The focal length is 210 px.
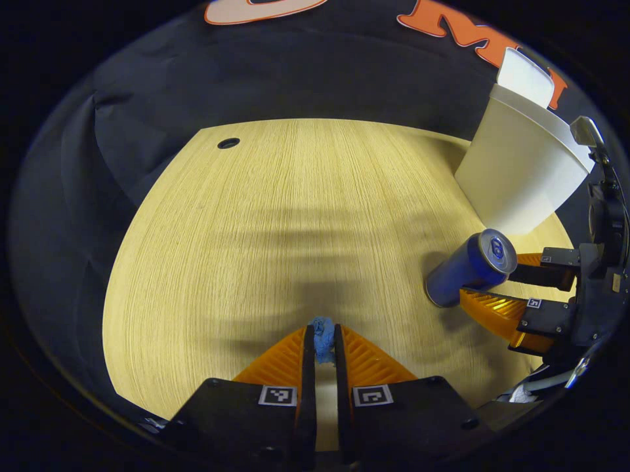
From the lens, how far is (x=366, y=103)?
16.95 inches

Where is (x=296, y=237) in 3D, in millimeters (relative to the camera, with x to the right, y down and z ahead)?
(-24, 2, 267)

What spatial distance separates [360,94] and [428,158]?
0.25m

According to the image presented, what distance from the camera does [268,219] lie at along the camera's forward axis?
0.930ft

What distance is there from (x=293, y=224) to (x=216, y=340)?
0.628ft

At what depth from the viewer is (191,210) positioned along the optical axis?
0.29 meters

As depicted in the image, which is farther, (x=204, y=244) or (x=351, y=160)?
(x=351, y=160)

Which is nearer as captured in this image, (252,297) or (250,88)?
(252,297)

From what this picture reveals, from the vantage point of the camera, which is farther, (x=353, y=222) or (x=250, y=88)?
(x=250, y=88)

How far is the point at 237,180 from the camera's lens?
333 mm

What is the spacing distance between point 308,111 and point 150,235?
489 millimetres

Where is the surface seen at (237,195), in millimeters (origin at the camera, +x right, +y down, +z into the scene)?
(-123, -73, 311)

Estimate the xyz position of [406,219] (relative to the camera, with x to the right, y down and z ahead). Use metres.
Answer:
(0.134, -0.029, 0.288)

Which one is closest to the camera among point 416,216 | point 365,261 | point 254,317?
point 254,317

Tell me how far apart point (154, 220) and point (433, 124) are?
2.404 feet

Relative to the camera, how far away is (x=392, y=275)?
237 millimetres

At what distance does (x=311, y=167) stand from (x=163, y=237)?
0.28 meters

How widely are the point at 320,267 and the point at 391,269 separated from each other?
87 millimetres

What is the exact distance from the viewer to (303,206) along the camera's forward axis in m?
0.30

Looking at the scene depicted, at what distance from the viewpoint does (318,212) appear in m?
0.29

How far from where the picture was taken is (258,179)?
333 millimetres

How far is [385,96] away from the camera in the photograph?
400 millimetres

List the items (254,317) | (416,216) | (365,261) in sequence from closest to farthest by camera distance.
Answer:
(254,317)
(365,261)
(416,216)
